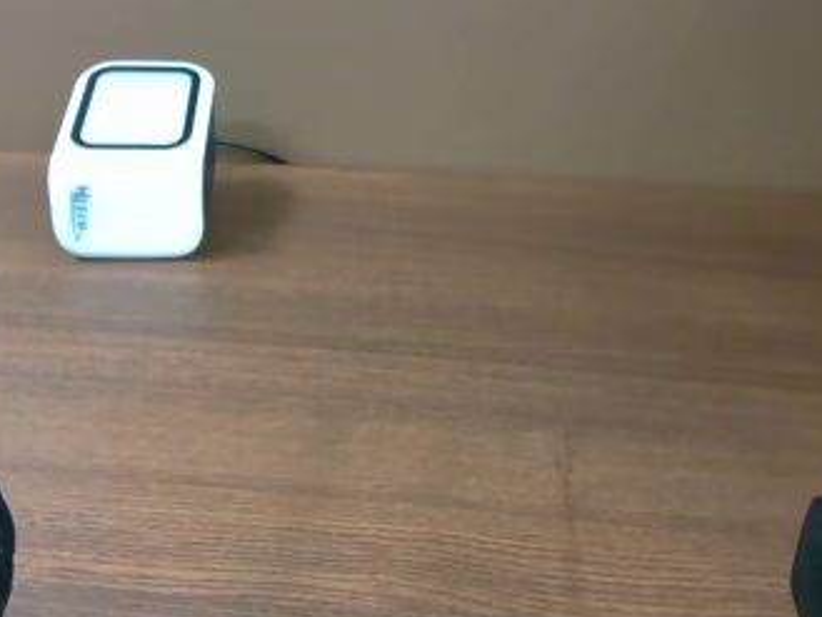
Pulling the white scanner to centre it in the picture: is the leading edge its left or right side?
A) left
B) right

B) right

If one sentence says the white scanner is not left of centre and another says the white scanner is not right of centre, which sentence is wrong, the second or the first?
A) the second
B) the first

B) the first

